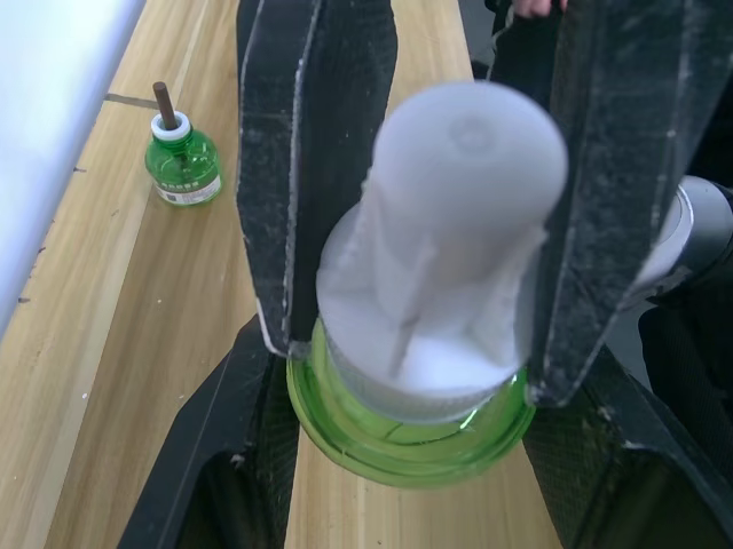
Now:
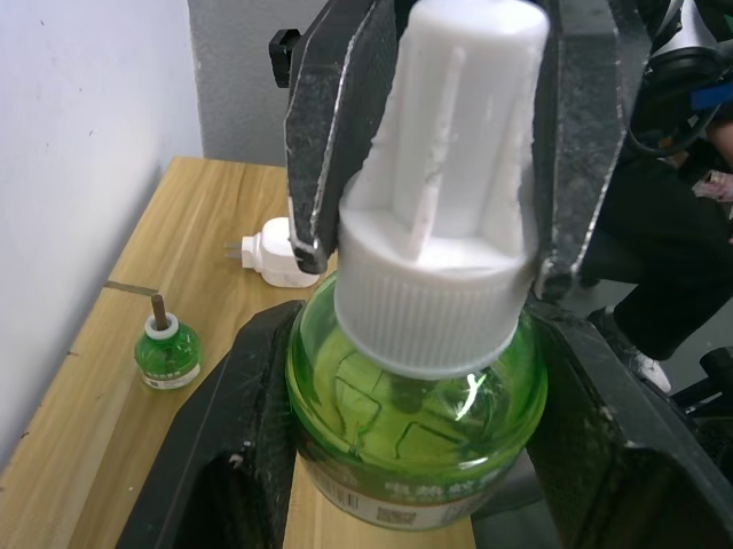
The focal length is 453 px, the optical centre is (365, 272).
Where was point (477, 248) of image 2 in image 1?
moved
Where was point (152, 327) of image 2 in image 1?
[160, 127]
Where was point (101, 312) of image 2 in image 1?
[105, 127]
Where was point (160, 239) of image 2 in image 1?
[163, 47]
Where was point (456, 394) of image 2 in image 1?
moved
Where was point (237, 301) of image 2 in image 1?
hidden
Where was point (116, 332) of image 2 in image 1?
[124, 147]
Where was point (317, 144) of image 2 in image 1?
moved
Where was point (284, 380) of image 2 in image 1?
on the gripper
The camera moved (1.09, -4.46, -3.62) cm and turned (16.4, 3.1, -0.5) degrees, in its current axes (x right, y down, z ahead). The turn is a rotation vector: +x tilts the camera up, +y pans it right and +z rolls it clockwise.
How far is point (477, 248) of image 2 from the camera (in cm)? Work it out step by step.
In image 1: it moved, so can't triangulate
Depth by eye: about 5.5 cm
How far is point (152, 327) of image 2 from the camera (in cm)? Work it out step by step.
In image 1: (160, 127)
Lens distortion: small
With the camera's turn undone = (160, 127) rotated by (-16.4, -3.1, 0.5) degrees = (141, 258)
Disparity in y = 258 - 327 = -69 px
Pixels from centre = 258 - 272 = -14 px
Depth = (focal length * move down - pixels from centre * move ahead) / disparity = (453 * (-4.46) - (-14) * (-3.62)) / (-69) = (-2020.38 - 50.68) / (-69) = -2071.06 / (-69) = 30.0 cm
